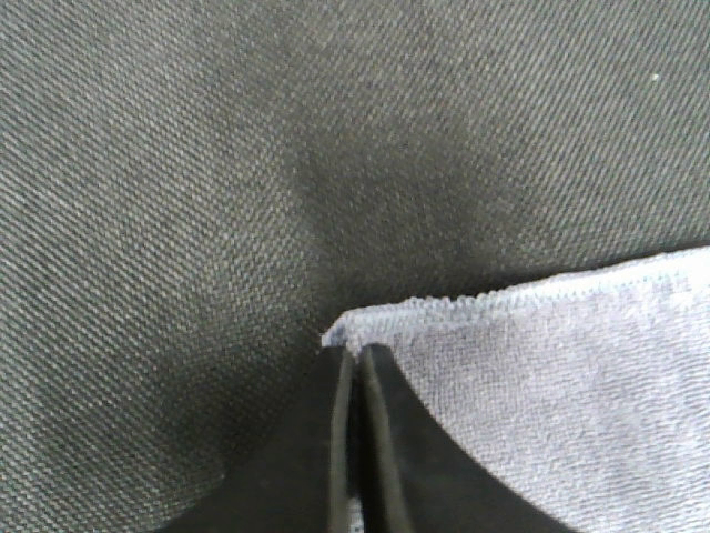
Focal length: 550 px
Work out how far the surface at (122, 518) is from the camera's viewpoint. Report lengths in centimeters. That's 12.7 centimeters.
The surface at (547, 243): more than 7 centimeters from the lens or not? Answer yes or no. yes
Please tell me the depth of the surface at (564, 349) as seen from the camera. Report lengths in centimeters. About 13.2 centimeters.
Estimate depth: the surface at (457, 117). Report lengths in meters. It's roughly 0.142 meters from the lens.
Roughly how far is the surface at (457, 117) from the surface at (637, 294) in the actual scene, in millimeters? 62 millimeters
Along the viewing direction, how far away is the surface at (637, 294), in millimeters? Around 135 millimeters.
